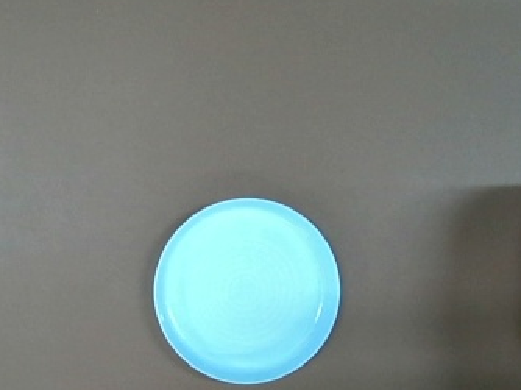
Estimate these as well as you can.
Question: Tell me the width of the light blue plate at (247,275) in the real world.
Answer: 0.185 meters

Question: Find the distance between the light blue plate at (247,275) and the camera.
Answer: 0.616 meters

